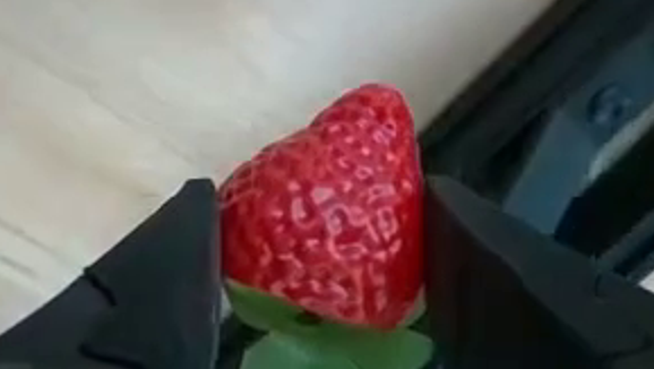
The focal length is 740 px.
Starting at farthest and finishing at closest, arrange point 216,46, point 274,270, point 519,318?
point 216,46
point 274,270
point 519,318

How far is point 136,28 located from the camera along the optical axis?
152 millimetres

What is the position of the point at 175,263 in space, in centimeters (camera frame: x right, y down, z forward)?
(-1.6, 0.8, 7.8)

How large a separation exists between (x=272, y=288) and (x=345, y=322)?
0.037 ft

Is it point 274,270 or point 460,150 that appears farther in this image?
point 460,150

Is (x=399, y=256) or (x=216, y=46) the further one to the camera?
(x=216, y=46)

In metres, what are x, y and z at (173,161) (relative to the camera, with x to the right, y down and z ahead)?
(-0.037, -0.006, 0.173)

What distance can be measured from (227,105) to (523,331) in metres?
0.104

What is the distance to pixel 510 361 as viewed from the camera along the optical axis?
0.270 ft

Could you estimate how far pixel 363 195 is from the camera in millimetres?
102

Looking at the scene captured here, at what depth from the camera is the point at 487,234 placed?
8.9 cm

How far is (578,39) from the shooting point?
168mm

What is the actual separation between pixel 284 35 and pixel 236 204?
0.071 m

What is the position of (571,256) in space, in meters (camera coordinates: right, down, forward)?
(0.026, 0.008, 0.084)

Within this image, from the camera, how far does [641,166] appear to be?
199mm

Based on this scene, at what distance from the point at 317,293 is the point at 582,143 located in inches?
3.73

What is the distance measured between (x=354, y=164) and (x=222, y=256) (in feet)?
0.072

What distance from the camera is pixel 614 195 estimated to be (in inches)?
7.93

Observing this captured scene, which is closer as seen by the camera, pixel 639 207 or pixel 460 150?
pixel 460 150

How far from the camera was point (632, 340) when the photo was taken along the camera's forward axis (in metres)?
0.067

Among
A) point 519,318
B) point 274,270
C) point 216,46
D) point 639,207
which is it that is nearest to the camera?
point 519,318

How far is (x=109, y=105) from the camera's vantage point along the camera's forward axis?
6.30 inches

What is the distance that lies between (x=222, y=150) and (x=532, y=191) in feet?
0.232
